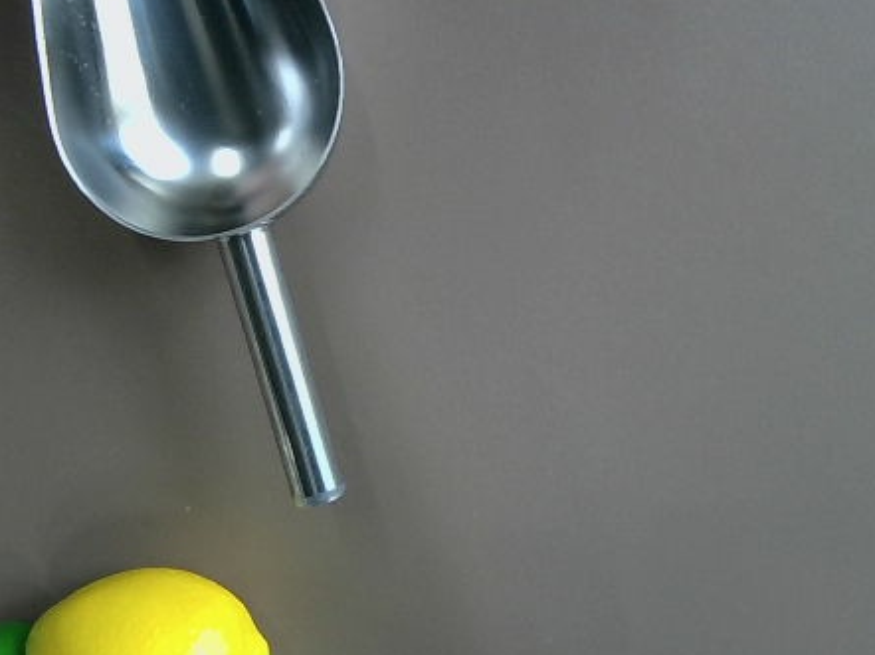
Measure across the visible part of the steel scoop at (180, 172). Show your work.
True size ~ 8.2 cm
Endpoints: (78, 183), (326, 157)
Apparent size = sqrt((326 - 78)**2 + (183 - 157)**2) = 249 px
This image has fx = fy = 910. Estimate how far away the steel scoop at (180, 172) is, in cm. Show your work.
Depth = focal length * true size / apparent size = 910 * 8.2 / 249 = 30.0 cm
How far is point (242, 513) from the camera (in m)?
0.38
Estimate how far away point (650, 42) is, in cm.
31.9
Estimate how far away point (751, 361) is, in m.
0.35
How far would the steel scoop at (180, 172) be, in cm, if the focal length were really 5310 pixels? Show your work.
Depth = focal length * true size / apparent size = 5310 * 8.2 / 249 = 174.9 cm
